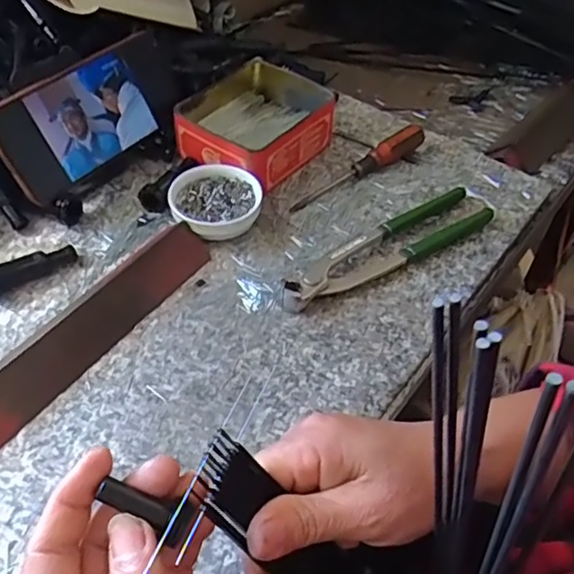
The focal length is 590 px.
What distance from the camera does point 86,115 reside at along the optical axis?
18.91 inches

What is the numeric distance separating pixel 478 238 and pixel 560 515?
23.8 centimetres

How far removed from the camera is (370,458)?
264 millimetres

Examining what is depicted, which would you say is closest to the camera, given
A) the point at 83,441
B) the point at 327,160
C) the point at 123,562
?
the point at 123,562

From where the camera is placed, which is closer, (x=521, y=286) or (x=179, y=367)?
(x=179, y=367)

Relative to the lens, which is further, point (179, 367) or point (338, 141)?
point (338, 141)

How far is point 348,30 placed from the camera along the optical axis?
801 mm

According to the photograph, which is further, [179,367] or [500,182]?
[500,182]

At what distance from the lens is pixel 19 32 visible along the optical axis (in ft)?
1.614

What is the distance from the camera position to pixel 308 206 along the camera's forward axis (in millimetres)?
505

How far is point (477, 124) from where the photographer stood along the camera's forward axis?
0.651 m

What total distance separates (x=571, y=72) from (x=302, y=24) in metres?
0.352

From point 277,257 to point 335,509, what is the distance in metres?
0.242

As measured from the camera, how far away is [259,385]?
0.388 meters

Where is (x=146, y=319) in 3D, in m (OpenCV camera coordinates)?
(-0.100, 0.023, 0.421)

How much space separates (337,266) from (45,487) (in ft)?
0.826

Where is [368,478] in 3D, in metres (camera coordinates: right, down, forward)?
(0.036, 0.085, 0.262)

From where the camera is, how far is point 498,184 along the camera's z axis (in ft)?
1.779

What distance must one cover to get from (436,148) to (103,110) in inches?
12.09

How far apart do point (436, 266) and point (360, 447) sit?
0.776 feet

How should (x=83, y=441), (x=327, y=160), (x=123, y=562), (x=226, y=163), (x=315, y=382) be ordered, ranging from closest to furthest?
(x=123, y=562), (x=83, y=441), (x=315, y=382), (x=226, y=163), (x=327, y=160)

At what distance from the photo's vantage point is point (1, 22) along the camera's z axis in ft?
1.628

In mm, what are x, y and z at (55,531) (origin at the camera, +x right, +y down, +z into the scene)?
(-87, 92, 223)
